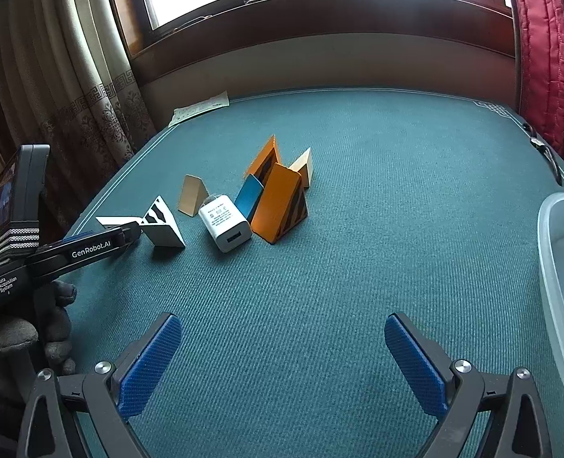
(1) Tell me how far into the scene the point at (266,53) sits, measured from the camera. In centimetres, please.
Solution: Maybe 48.1 cm.
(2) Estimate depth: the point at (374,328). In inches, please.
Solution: Roughly 5.1 in from the viewpoint.
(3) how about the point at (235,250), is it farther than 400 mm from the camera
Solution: No
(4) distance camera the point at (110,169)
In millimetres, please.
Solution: I'd estimate 672 mm.
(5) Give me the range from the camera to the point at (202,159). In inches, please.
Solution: About 12.7 in from the camera.
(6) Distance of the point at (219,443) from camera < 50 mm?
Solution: No
